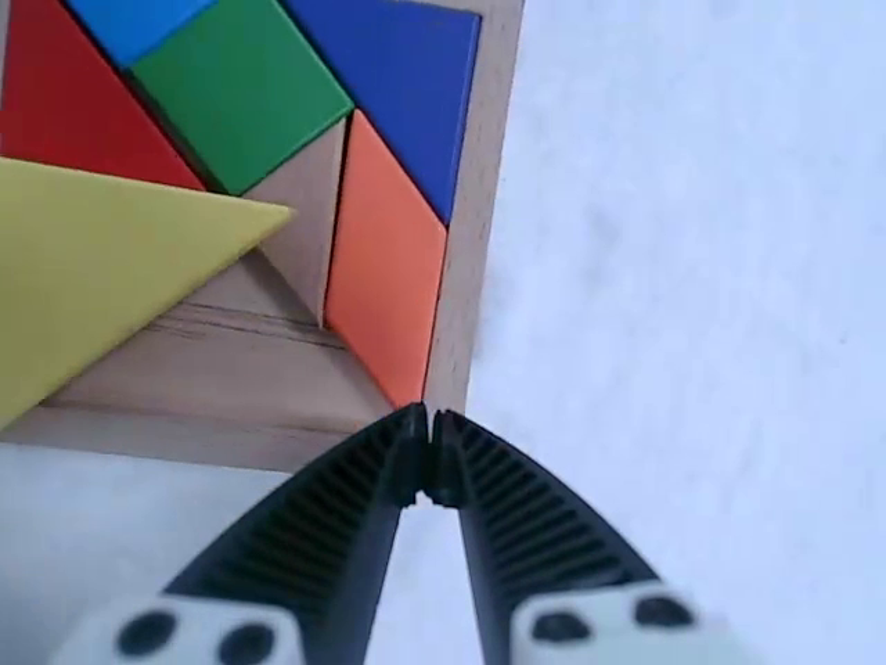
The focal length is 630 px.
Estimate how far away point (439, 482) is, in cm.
11.6
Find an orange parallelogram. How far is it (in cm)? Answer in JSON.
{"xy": [386, 276], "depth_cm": 15.7}
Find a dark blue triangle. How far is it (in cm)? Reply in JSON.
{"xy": [402, 83], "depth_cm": 15.3}
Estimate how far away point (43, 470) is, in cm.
15.9
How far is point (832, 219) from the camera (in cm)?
17.3
